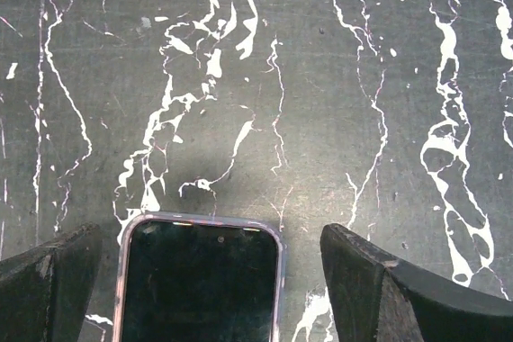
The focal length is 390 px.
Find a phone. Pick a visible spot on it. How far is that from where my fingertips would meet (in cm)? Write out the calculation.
Where the fingertips would meet: at (209, 232), depth ≈ 14.9 cm
Phone: at (202, 265), depth ≈ 18.2 cm
Forward = object depth − fingertip depth = 18.2 − 14.9 = 3.3 cm
Right of the fingertips ≈ -0.5 cm
Down from the fingertips ≈ 1.9 cm
Distance = √(forward² + right² + down²) = √(3.3² + (-0.5)² + 1.9²) = 3.8 cm
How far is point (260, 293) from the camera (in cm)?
18.4
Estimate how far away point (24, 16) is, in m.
0.192
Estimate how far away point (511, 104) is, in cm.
20.6
